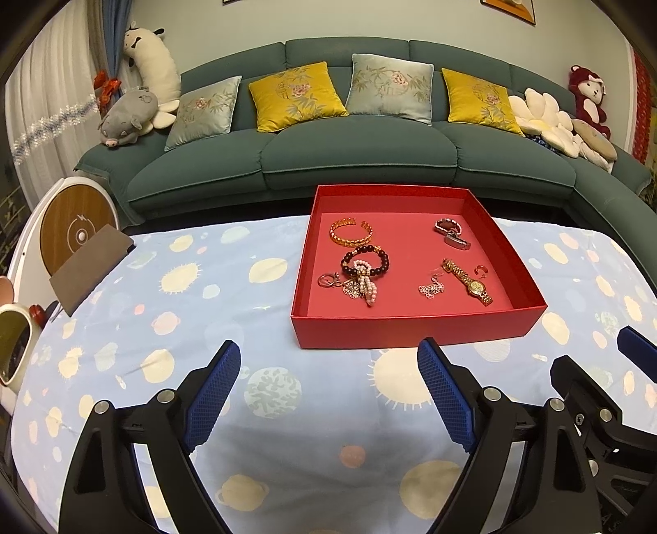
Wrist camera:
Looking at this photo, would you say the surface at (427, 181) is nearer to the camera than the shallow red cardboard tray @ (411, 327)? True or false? False.
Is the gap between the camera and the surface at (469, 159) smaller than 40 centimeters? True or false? False.
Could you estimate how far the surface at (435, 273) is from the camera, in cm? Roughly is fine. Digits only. 29
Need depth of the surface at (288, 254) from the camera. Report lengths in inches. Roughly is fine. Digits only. 13
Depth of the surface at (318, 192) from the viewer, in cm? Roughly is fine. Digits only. 35
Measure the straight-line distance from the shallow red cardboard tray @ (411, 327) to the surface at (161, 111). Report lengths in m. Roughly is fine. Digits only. 1.65
